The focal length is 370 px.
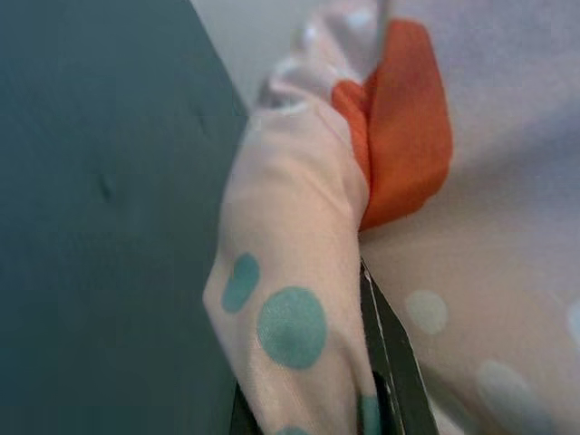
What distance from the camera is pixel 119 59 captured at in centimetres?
31.0

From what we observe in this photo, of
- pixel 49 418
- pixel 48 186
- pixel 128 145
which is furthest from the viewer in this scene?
pixel 128 145

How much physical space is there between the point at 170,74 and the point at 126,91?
9.9 cm

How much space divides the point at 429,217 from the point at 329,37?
0.207 ft

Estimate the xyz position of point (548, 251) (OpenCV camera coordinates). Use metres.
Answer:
(0.055, 0.007, 0.081)

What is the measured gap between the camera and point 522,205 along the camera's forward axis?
0.279ft

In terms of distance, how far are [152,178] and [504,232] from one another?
0.267 m

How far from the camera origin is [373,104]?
0.104m

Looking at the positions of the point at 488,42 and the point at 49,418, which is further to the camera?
the point at 49,418

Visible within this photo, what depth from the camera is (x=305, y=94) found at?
10.3cm

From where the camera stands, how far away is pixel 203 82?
0.469 m

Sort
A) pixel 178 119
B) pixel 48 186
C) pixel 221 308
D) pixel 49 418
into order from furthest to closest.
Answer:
pixel 178 119, pixel 48 186, pixel 49 418, pixel 221 308

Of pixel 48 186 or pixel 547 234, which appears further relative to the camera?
pixel 48 186

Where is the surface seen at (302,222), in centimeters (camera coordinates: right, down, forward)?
(0.1, 0.1, 7.3)

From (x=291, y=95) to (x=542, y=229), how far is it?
0.070 m

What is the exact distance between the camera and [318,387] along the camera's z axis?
60 mm

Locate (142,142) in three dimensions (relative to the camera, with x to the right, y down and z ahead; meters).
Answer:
(-0.124, -0.061, 0.300)

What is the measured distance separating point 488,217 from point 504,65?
0.036 metres

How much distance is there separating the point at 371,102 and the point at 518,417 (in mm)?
81

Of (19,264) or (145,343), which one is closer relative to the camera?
(19,264)

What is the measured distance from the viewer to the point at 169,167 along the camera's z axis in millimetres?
324

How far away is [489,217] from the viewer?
0.286 ft

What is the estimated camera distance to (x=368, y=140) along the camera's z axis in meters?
0.099
